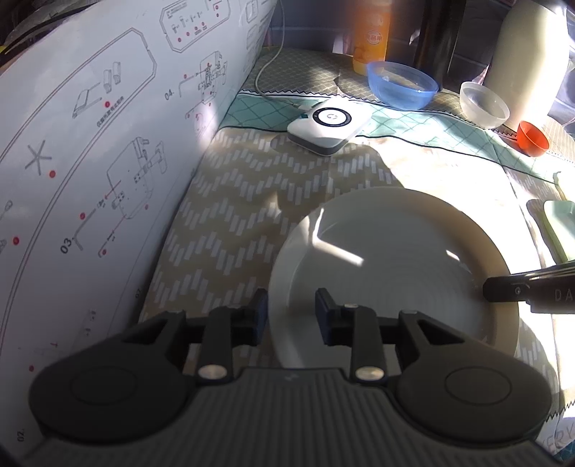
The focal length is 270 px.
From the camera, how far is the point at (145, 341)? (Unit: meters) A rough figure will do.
0.08 meters.
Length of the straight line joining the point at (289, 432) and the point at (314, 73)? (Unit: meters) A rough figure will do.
0.45 meters.
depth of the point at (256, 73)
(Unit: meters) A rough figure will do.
0.38 meters.
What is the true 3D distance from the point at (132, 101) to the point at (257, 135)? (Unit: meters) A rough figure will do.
0.16 meters.
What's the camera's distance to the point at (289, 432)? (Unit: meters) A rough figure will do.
0.04 meters.
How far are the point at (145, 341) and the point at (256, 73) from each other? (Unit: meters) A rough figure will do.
0.43 meters.
